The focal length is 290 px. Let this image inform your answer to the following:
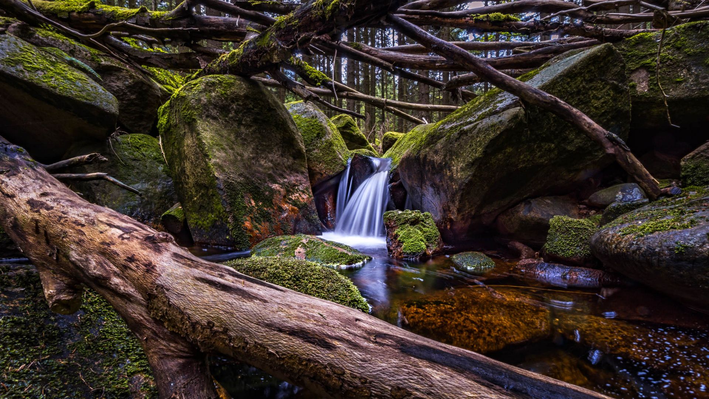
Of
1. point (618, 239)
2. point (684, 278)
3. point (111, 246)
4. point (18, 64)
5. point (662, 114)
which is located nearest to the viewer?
point (111, 246)

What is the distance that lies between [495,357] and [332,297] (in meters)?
1.42

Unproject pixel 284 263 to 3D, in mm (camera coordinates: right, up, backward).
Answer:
(-696, -634, -2857)

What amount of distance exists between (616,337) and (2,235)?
6461 mm

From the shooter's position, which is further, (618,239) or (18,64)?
(18,64)

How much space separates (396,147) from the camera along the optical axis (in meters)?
9.72

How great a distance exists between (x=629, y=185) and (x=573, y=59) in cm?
229

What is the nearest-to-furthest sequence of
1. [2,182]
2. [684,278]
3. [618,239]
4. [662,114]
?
[2,182], [684,278], [618,239], [662,114]

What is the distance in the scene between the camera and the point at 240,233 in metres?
5.10

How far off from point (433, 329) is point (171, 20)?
6.32m

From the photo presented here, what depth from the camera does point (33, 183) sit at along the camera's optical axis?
2107mm

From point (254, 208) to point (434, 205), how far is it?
350 centimetres

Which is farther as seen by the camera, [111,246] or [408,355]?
[111,246]

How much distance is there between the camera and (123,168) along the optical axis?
18.7 ft

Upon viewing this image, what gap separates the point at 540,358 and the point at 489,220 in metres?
3.45

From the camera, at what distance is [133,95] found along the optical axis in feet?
21.1

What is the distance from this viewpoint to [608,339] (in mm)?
2508

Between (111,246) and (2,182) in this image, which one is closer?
(111,246)

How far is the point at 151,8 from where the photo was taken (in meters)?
15.7

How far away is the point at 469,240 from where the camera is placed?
5.80 metres

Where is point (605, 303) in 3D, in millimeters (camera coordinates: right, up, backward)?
(2760, -1149, -3164)

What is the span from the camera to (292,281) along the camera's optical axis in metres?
2.57

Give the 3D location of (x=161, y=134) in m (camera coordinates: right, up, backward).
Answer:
(-3.80, 1.29, -5.67)
